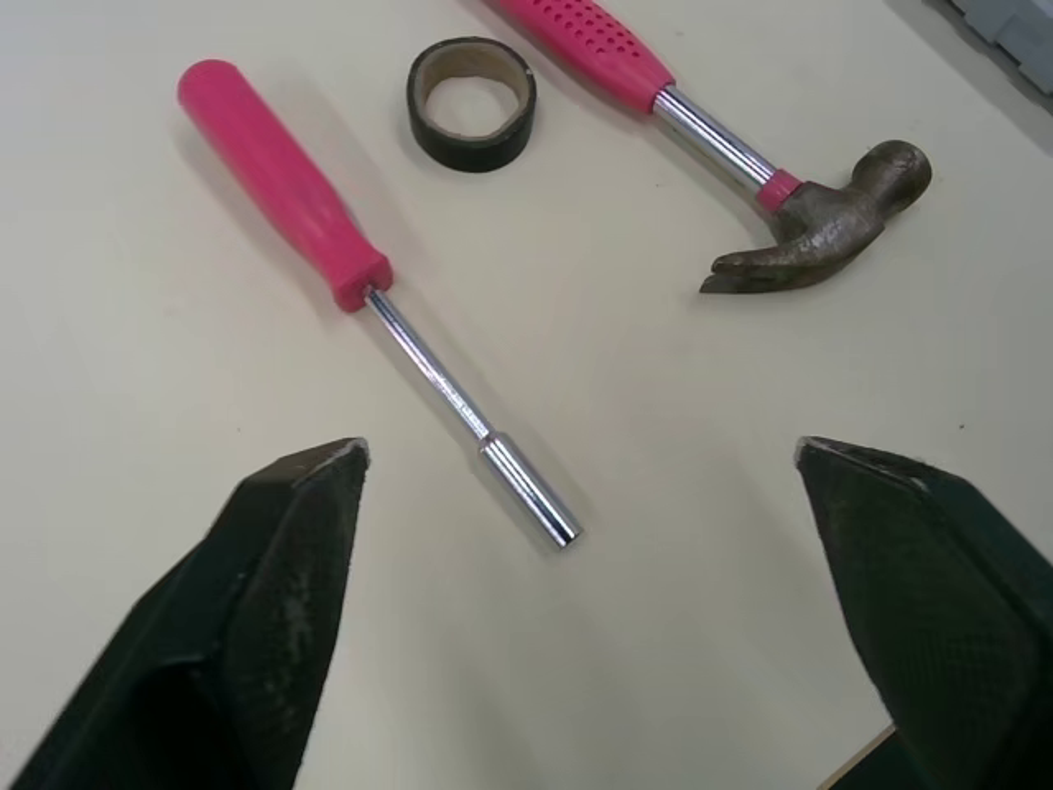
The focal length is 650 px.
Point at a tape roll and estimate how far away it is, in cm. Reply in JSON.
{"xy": [454, 58], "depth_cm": 20.2}
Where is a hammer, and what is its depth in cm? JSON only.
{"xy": [825, 226], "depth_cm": 18.2}
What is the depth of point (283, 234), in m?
0.194
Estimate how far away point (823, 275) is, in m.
0.185
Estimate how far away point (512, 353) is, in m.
0.188
